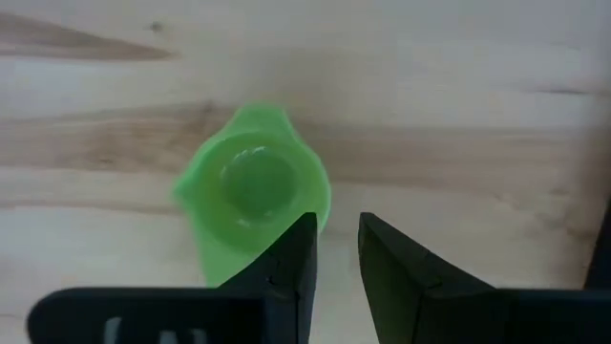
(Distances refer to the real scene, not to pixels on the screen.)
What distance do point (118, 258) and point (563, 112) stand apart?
0.231 m

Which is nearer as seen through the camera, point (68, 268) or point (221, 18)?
point (221, 18)

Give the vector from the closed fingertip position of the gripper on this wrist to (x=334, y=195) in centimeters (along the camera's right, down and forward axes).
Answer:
(0.2, -0.8, 4.4)

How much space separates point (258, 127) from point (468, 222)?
4.53 inches

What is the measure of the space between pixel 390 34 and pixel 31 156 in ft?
0.588

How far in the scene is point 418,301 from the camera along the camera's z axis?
0.208ft

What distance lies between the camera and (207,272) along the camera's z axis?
15.5 centimetres

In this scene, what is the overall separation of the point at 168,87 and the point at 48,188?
79mm

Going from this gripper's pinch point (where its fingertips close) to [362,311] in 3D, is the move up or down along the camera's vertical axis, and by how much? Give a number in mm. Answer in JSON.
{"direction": "down", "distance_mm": 55}

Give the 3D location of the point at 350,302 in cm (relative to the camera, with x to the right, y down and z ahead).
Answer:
(2.2, 6.8, 16.4)

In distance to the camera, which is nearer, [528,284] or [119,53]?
[119,53]

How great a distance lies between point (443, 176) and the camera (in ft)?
0.502

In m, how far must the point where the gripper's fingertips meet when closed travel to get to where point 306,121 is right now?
0.058

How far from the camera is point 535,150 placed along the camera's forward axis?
151 millimetres

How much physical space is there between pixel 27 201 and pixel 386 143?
0.178m

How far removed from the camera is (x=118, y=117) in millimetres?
144

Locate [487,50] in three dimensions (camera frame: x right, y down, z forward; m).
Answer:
(0.082, -0.057, 0.142)

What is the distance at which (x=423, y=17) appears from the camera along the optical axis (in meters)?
0.140

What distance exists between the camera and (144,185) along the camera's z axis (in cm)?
15.0

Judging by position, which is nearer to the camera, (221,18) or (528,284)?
(221,18)

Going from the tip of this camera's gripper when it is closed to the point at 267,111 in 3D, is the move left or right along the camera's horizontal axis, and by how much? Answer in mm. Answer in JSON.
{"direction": "left", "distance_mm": 29}

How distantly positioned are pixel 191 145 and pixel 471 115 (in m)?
0.134

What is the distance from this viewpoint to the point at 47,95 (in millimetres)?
142

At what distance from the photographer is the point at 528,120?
0.149 meters

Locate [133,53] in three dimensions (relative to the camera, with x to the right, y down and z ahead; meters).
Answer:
(-0.079, -0.054, 0.139)
